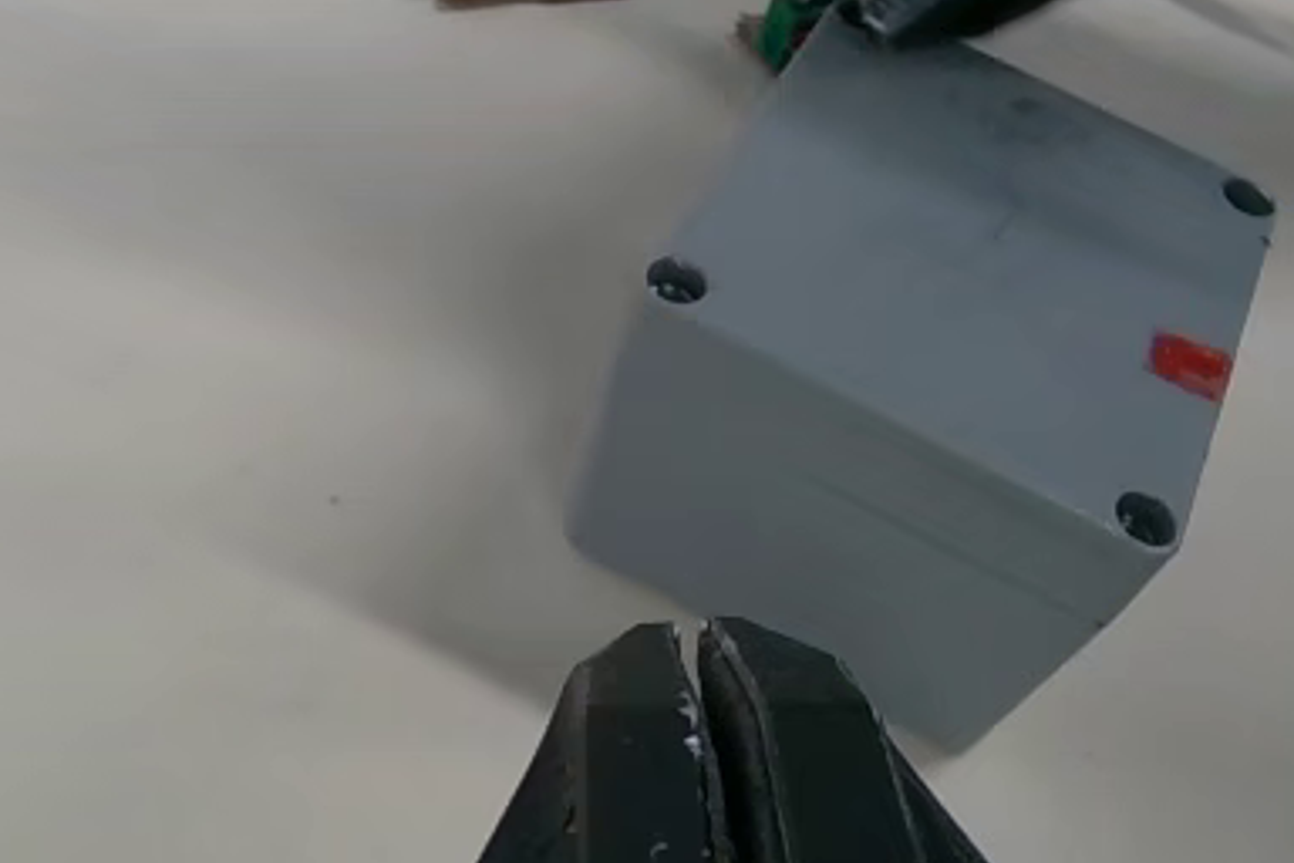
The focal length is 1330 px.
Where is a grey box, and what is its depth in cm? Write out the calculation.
Location: (911, 446)
Endpoints: (669, 250), (1190, 511)
Span in the image = sqrt((1190 - 669)^2 + (511 - 250)^2) = 583 px
Physical span: about 7.1 cm
Depth = focal length * physical span / span in the image = 1330 * 7.1 / 583 = 16.2 cm
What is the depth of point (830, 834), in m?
0.067
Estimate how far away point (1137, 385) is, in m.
0.169
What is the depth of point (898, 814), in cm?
6.9
